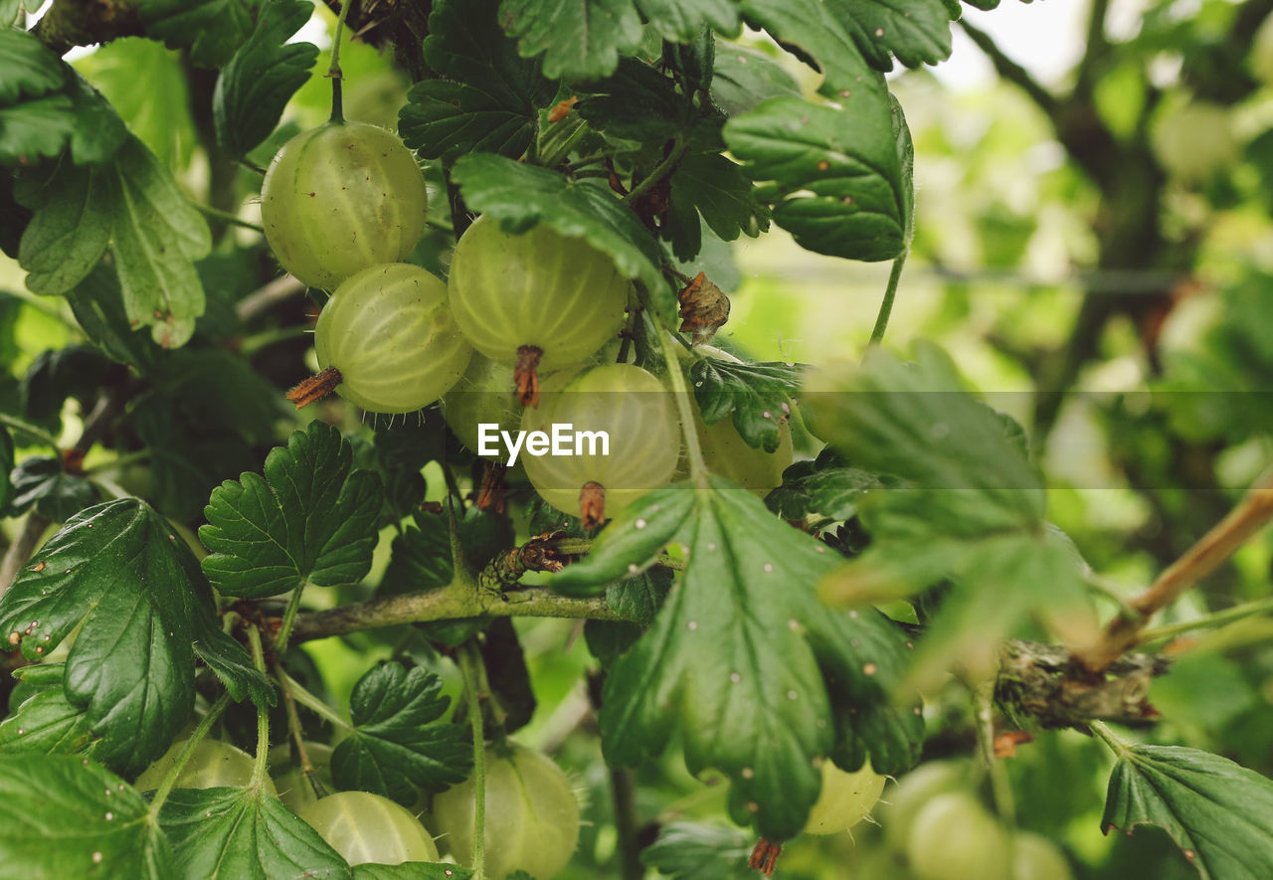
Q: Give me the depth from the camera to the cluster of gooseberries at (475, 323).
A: 131 mm
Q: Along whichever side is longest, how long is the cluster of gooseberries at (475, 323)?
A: 62 mm
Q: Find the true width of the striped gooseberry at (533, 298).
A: 18 mm
